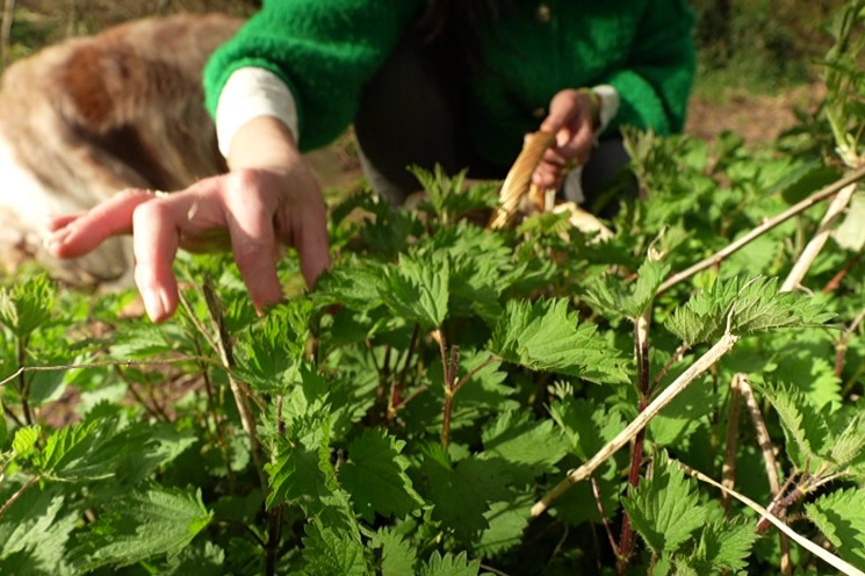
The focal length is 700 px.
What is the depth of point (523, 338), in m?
0.36
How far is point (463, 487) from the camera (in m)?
0.35
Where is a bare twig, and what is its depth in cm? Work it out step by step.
Position in the image: (638, 422)
Edges: (532, 517), (737, 336)
Size in pixels = sqrt((737 - 532)^2 + (517 - 336)^2) = 273 px
Physical size: about 12.9 cm
Depth = focal length * physical size / size in pixels = 700 * 12.9 / 273 = 33.1 cm
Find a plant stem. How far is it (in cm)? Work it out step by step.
Position in the image: (639, 438)
Edges: (624, 574), (646, 315)
Size in pixels = sqrt((646 - 624)^2 + (574 - 315)^2) = 260 px
Physical size: about 13.1 cm
Depth = focal length * physical size / size in pixels = 700 * 13.1 / 260 = 35.3 cm
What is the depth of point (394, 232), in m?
0.48
